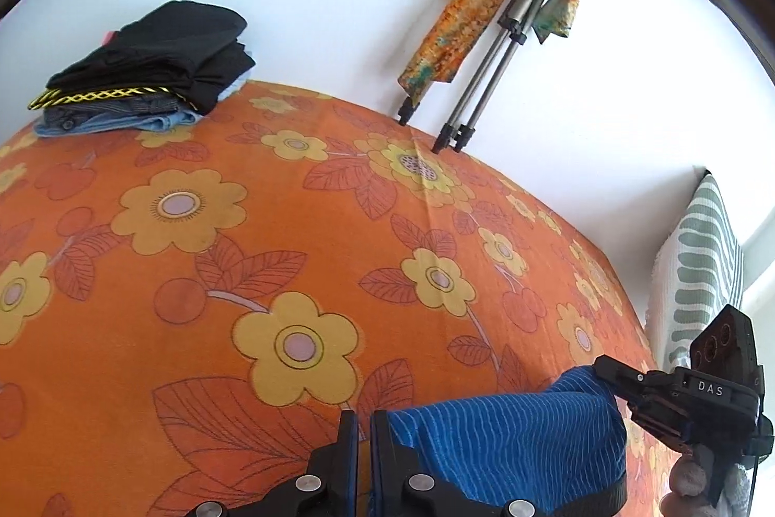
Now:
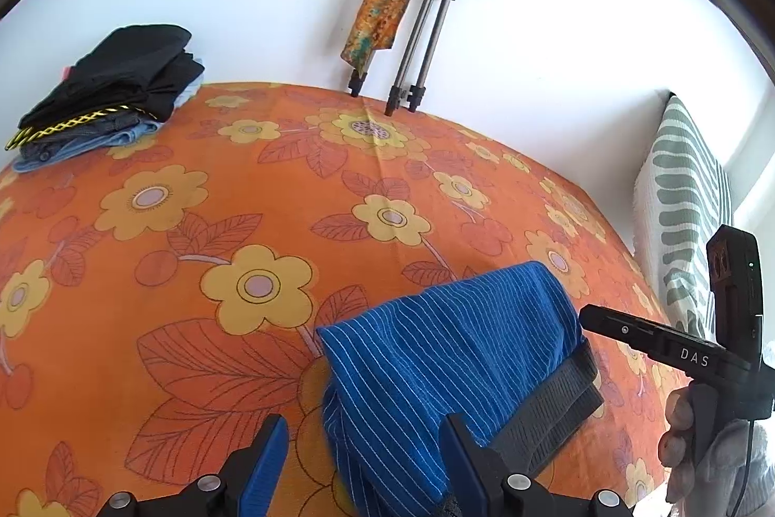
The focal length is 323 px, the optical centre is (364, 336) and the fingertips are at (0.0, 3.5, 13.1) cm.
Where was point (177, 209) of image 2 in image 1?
[209, 228]
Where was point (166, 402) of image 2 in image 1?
[188, 474]
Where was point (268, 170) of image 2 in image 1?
[314, 199]
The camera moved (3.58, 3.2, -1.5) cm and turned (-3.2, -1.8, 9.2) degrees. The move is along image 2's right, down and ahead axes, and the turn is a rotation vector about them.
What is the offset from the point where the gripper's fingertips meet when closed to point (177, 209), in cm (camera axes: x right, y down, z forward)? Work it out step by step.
Match in image 1: (209, 228)
Lens distortion: too large to triangulate
Depth by eye ≈ 20.6 cm
Right of the camera ≈ -14.5 cm
Down from the camera ≈ -9.8 cm
From the fingertips = (right, down, depth) - fingertips = (-14.5, -9.8, 20.6) - (0.0, 3.5, 13.1) = (-14.5, -13.3, 7.5) cm
Would the fingertips close on that exact spot? no
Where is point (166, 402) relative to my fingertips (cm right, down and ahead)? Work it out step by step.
Match in image 1: (188, 474)
Lens distortion: too large to triangulate
Depth by eye ≈ 13.7 cm
Right of the camera ≈ -9.9 cm
Down from the camera ≈ 3.3 cm
From the fingertips = (right, down, depth) - fingertips = (-9.9, 3.3, 13.7) - (0.0, 3.5, 13.1) = (-9.9, -0.2, 0.6) cm
Would the fingertips close on that exact spot? no
